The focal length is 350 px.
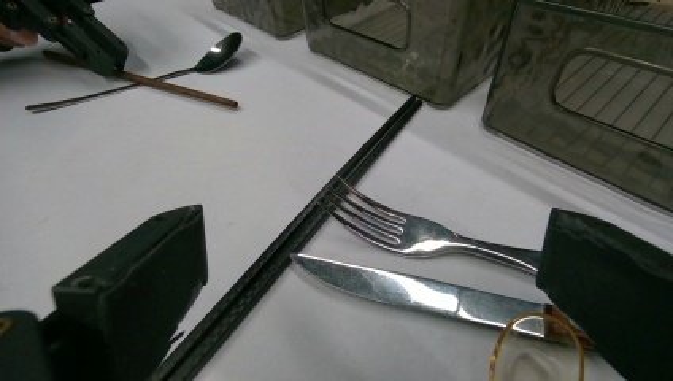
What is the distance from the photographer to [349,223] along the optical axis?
17.6cm

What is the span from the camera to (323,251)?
167 millimetres

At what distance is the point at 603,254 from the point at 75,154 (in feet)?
0.962

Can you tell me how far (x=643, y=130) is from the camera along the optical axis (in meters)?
0.196

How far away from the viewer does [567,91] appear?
226 millimetres

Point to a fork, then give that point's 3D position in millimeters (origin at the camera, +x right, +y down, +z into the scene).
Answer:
(405, 230), at (34, 20, 169)

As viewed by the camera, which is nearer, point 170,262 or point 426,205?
point 170,262

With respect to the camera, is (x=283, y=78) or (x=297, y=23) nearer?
(x=283, y=78)

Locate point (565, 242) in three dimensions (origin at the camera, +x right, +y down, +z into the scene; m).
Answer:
(0.051, 0.011, 0.076)

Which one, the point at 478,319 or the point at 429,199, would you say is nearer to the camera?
the point at 478,319

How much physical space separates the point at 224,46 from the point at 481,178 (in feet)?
0.769

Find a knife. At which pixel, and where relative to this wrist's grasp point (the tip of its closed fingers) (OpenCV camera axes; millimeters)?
(397, 289), offset (17, 36, 35)

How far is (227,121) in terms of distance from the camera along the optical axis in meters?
0.248

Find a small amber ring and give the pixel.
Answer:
(538, 350)

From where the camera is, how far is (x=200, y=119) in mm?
252

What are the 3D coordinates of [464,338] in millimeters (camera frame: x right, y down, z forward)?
(50, 58, 134)

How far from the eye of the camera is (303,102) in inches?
9.99

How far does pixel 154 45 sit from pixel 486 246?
366 millimetres

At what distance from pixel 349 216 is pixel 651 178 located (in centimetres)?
14.3

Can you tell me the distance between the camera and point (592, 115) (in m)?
0.207
